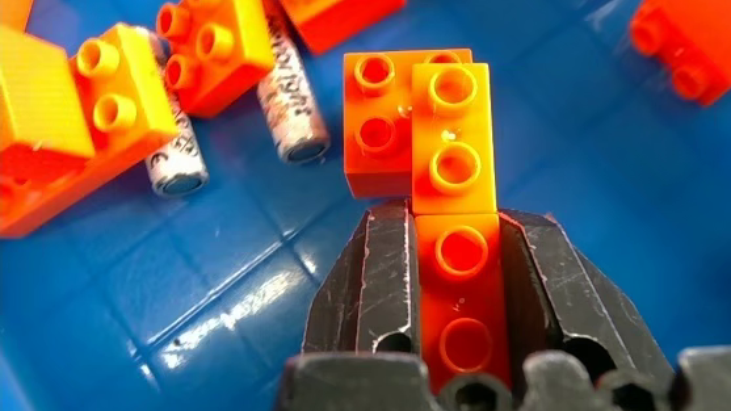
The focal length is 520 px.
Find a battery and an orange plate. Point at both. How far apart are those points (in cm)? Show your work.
Battery: at (284, 91), depth: about 13.5 cm
Orange plate: at (377, 78), depth: about 12.2 cm
Gap across the image: about 2.5 cm
Depth gap = 13.5 - 12.2 = 1.3 cm
Distance = sqrt(gap across the image^2 + depth gap^2) = sqrt(2.5^2 + 1.3^2) = 2.8 cm
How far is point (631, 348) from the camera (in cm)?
6.6
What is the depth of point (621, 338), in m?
0.067
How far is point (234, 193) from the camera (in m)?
0.144
